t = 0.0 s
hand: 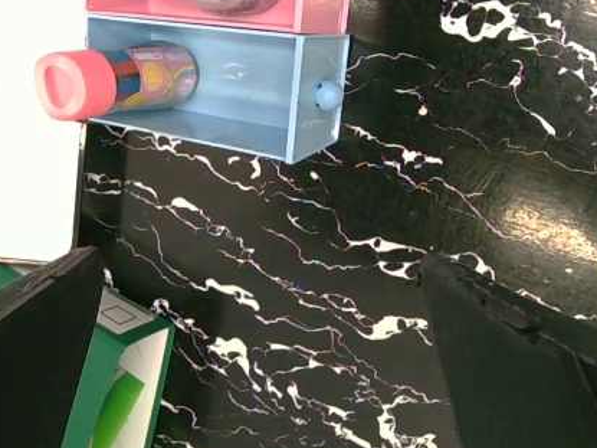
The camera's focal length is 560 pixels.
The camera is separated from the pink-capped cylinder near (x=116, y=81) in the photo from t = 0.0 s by 34.0 centimeters.
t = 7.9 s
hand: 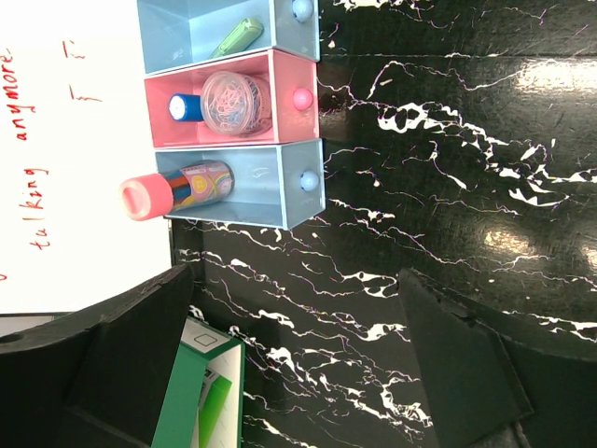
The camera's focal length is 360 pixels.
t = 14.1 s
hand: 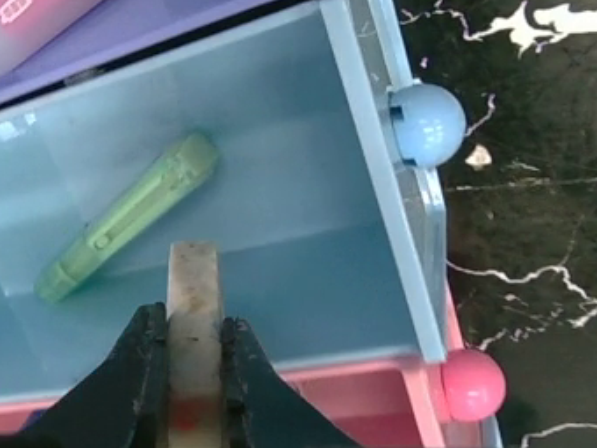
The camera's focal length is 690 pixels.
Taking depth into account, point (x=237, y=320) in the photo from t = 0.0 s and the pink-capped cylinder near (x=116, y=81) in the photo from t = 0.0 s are 22.3 centimeters apart.
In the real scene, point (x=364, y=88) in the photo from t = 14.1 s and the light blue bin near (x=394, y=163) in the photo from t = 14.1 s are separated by 1.7 centimeters, point to point.
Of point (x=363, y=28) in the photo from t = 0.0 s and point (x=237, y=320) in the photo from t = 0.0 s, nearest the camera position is point (x=363, y=28) in the photo from t = 0.0 s.
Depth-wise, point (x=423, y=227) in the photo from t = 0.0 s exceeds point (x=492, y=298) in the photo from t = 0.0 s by 27.3 centimeters.
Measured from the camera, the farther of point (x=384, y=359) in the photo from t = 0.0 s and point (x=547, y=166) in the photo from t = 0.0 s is point (x=384, y=359) in the photo from t = 0.0 s.
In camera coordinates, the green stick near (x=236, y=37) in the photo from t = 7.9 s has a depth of 35.4 centimeters.
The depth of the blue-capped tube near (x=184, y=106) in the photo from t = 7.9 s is 35.9 centimeters.
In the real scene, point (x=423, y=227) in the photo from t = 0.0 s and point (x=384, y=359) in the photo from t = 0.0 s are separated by 10.7 centimeters, point to point.
